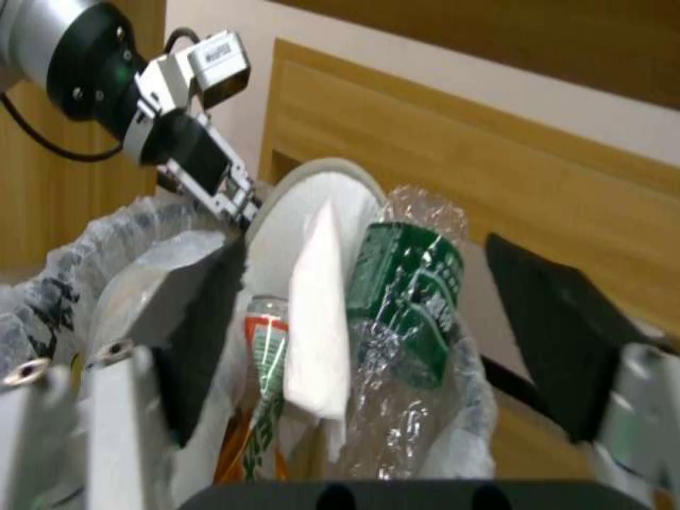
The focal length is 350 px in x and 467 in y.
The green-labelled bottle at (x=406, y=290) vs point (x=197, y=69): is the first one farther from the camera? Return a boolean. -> false
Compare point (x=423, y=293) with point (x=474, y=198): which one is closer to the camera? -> point (x=423, y=293)
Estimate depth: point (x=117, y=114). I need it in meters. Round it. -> 0.22
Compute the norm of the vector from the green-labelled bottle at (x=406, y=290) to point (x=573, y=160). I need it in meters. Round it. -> 0.20
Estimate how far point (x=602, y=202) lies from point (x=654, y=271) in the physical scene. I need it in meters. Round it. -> 0.05
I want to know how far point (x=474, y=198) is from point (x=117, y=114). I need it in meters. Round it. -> 0.28
